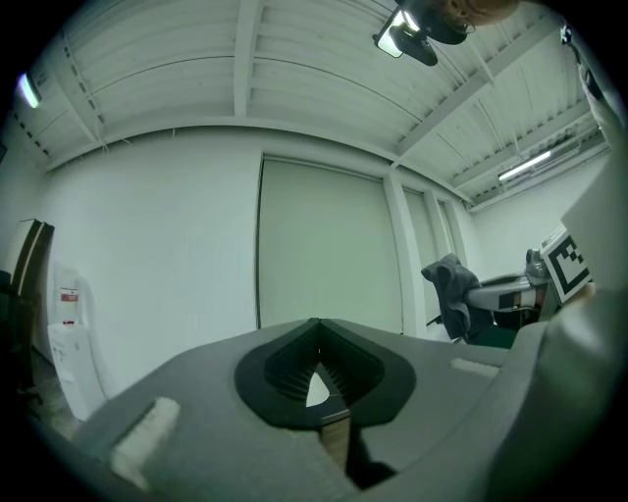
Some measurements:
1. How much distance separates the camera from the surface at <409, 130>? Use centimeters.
roughly 127.9cm
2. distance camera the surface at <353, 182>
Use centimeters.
roughly 159.0cm
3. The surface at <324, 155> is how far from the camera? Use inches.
roughly 53.6in
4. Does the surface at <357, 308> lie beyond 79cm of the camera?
yes
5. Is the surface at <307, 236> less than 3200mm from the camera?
yes
